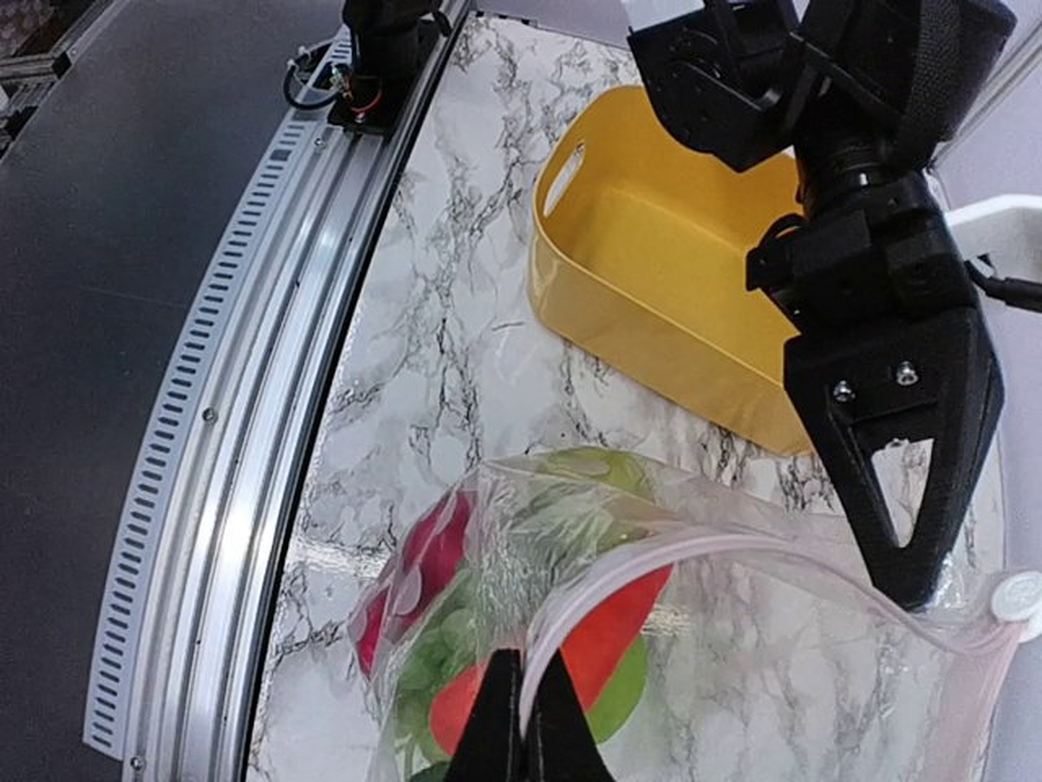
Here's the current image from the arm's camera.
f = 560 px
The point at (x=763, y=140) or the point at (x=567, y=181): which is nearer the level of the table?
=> the point at (x=567, y=181)
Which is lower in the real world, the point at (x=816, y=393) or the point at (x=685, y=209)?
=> the point at (x=685, y=209)
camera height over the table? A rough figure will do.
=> 0.39 m
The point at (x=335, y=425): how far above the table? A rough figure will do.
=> 0.00 m
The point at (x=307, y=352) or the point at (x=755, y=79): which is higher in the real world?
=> the point at (x=755, y=79)
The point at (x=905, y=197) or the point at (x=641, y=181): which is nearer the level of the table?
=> the point at (x=641, y=181)
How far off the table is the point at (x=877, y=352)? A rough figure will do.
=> 0.28 m
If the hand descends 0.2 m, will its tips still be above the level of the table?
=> yes
